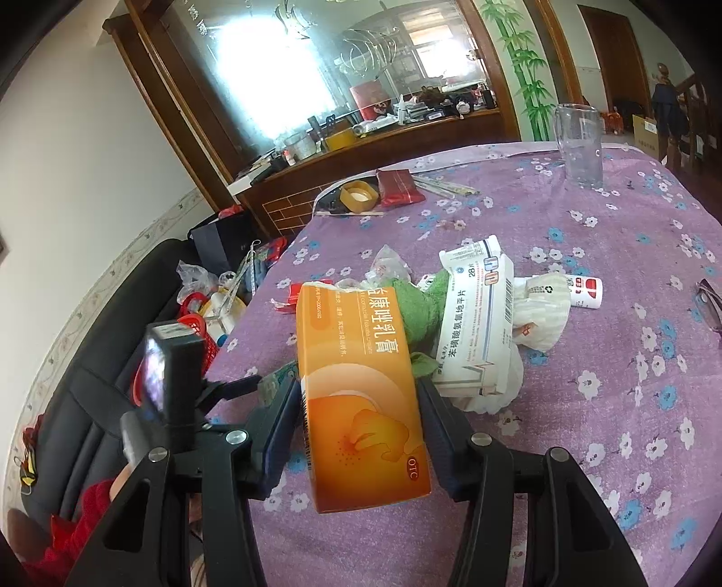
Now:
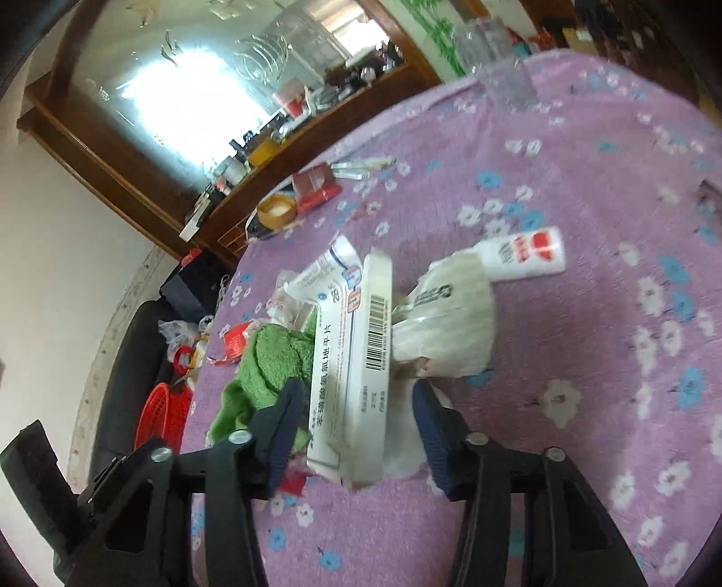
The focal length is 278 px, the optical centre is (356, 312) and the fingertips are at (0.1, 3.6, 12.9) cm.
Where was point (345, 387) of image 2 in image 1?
[485, 329]
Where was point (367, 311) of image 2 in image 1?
[504, 287]
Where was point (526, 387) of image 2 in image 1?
[568, 371]
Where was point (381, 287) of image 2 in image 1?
[509, 276]
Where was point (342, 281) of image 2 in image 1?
[481, 265]
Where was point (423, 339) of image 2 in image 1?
[534, 312]
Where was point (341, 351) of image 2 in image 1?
[479, 308]
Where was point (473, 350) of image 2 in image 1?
[556, 330]
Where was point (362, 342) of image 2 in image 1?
[502, 303]
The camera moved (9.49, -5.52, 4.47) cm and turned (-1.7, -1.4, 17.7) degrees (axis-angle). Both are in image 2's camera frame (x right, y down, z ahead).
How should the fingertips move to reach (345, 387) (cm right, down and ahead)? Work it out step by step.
Match in image 1: (485, 329)
Lens distortion: too large to triangulate
Depth by eye ≈ 11.0 cm
Right of the camera = (x - centre x) × depth / focal length = (345 - 356) × 11.0 / 278 = -0.4 cm
Down from the camera = (y - centre y) × depth / focal length = (387 - 312) × 11.0 / 278 = 3.0 cm
From the fingertips = (right, down, depth) - fingertips = (-0.4, 3.0, 11.0) - (0.1, 3.6, 12.9) = (-0.5, -0.6, -1.9) cm
If I closed now, would that point be between the fingertips? maybe
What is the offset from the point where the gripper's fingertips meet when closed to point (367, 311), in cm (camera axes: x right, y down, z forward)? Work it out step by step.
Match in image 1: (504, 287)
Lens distortion: too large to triangulate
Depth by eye ≈ 11.9 cm
Right of the camera = (x - centre x) × depth / focal length = (367 - 356) × 11.9 / 278 = 0.5 cm
Down from the camera = (y - centre y) × depth / focal length = (311 - 312) × 11.9 / 278 = 0.0 cm
From the fingertips = (right, down, depth) - fingertips = (0.5, 0.0, 11.9) - (0.1, 3.6, 12.9) = (0.4, -3.6, -1.0) cm
If I closed now, would that point be between the fingertips? no
